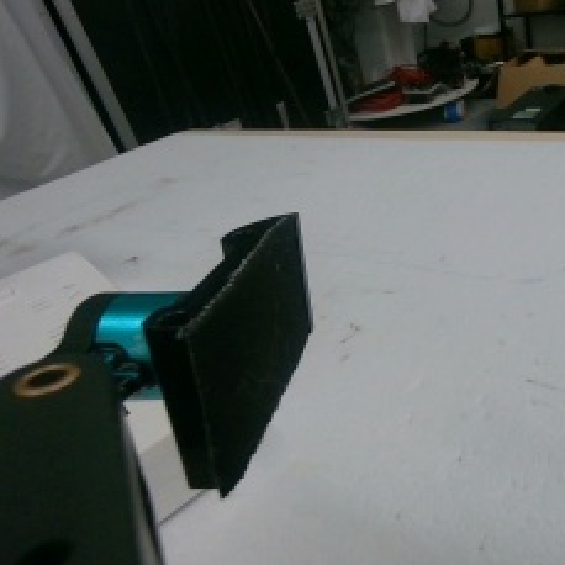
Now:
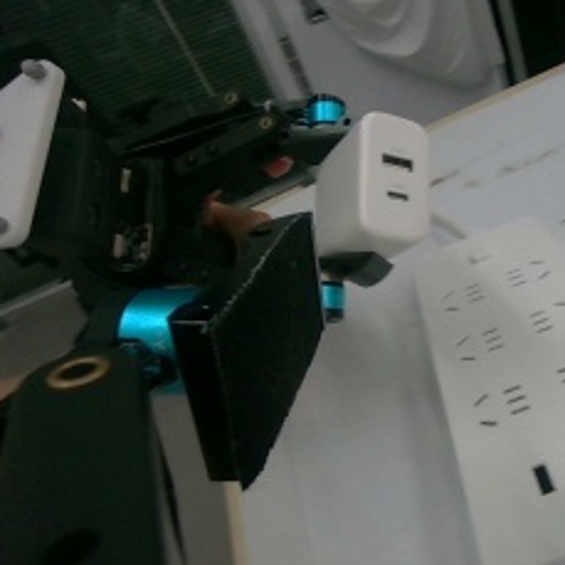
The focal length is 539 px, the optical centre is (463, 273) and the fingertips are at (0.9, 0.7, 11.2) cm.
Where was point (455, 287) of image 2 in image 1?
out of view
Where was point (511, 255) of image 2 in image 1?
[40, 287]
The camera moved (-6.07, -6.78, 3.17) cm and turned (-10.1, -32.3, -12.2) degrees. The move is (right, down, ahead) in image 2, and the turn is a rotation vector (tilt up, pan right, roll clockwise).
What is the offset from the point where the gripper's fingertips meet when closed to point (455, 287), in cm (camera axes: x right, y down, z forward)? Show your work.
In image 1: out of view, so can't triangulate
Depth ~ 30.8 cm
Right of the camera = (x - centre x) * depth / focal length = (455 - 463) * 30.8 / 539 = -0.5 cm
Down from the camera = (y - centre y) * depth / focal length = (287 - 273) * 30.8 / 539 = 0.8 cm
Offset = (right, down, depth) - fingertips = (-0.5, 0.8, 30.8) - (0.9, 0.7, 11.2) = (-1.4, 0.1, 19.6) cm
Would the fingertips close on that exact spot? no
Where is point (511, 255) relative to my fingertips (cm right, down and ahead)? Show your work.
In image 1: (40, 287)
Lens distortion: small
With the camera's turn undone = (40, 287) rotated by (10.1, 32.3, 12.2) degrees = (417, 153)
Parallax in y = 153 - 255 = -102 px
Pixels from centre = 153 - 273 = -120 px
Depth = (focal length * move down - pixels from centre * move ahead) / parallax = (539 * (-6.78) - (-120) * 3.17) / (-102) = (-3654.42 - (-380.4)) / (-102) = -3274.02 / (-102) = 32.1 cm
Right of the camera = (x - centre x) * depth / focal length = (511 - 463) * 32.1 / 539 = 2.9 cm
Down from the camera = (y - centre y) * depth / focal length = (255 - 273) * 32.1 / 539 = -1.1 cm
Offset = (right, down, depth) - fingertips = (2.9, -1.1, 32.1) - (0.9, 0.7, 11.2) = (2.0, -1.8, 20.9) cm
Would the fingertips close on that exact spot? no
